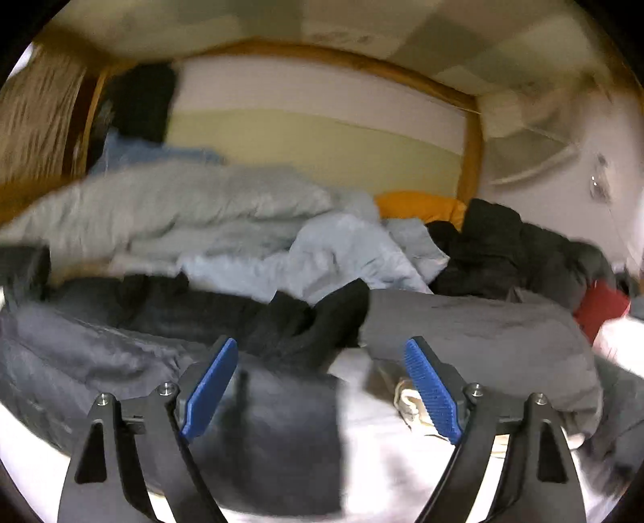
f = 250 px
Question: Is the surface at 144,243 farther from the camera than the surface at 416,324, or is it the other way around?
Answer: surface at 144,243

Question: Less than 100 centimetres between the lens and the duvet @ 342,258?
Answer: yep

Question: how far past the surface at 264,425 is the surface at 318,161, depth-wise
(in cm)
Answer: 80.1

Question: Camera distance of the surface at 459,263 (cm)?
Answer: 57.6

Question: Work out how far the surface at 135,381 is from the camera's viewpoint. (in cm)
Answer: 20.6

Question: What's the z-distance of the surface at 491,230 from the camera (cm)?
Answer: 51.4

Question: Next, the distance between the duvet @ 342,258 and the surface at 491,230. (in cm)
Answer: 39.8

